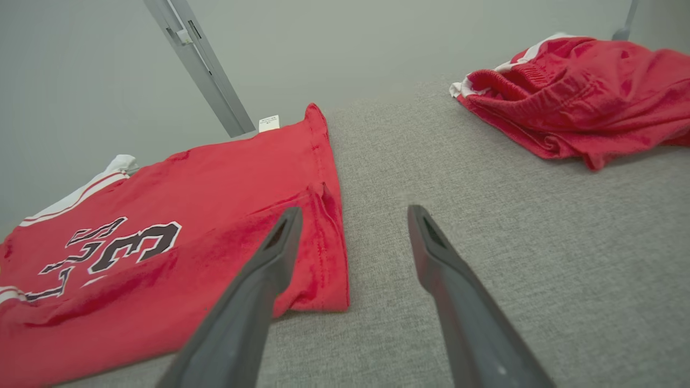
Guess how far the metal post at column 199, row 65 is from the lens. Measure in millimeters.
576 mm

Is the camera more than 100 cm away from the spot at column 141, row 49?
Nope

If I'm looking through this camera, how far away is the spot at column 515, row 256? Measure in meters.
0.141 m

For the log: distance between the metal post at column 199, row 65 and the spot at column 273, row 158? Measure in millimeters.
462 mm

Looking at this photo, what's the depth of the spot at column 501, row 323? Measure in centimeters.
6.2 cm

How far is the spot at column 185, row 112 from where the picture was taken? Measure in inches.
25.2 in

